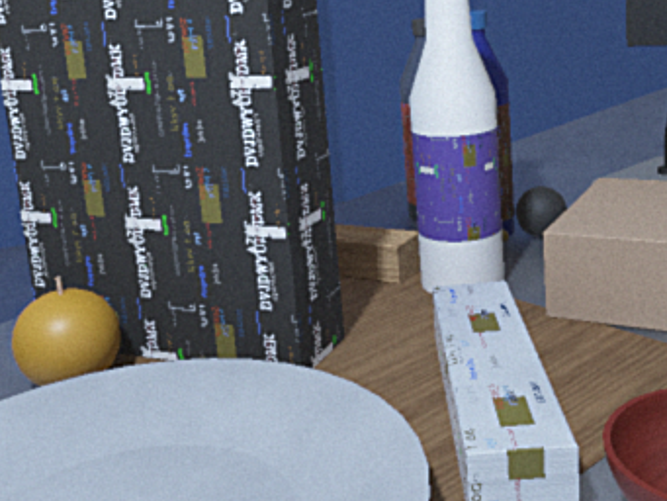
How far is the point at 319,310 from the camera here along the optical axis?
1.814 ft

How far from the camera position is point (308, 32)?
1.687 ft

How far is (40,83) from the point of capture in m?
0.560

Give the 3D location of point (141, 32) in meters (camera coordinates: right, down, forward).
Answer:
(-0.110, -0.125, 0.514)

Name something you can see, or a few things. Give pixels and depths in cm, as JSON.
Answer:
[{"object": "box", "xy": [167, 77], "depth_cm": 51.6}, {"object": "ball", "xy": [538, 210], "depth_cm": 72.2}]

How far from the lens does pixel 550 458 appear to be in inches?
14.95

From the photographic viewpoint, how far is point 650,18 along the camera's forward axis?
782 millimetres

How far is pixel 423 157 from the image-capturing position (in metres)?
0.618

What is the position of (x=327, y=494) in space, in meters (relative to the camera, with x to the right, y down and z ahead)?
(-0.002, 0.105, 0.414)

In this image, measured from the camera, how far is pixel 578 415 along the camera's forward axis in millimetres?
469

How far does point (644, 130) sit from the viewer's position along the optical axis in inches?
43.89
